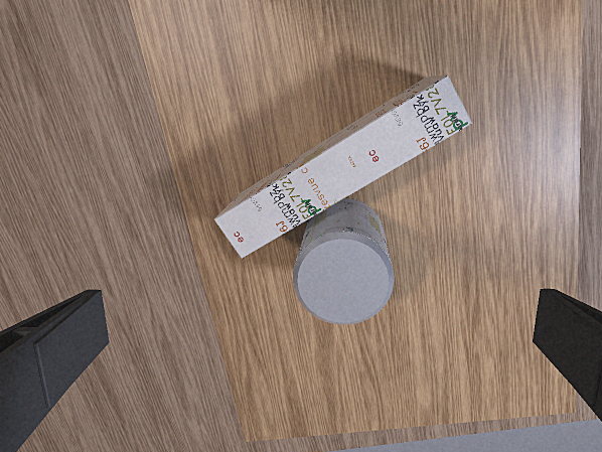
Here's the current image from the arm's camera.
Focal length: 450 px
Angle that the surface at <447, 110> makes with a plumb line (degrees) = 90
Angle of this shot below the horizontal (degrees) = 72
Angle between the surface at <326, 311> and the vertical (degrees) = 90
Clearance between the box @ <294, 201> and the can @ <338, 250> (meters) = 0.012
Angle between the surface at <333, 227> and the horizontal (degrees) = 90
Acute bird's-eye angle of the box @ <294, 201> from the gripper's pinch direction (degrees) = 32
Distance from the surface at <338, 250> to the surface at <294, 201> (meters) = 0.048
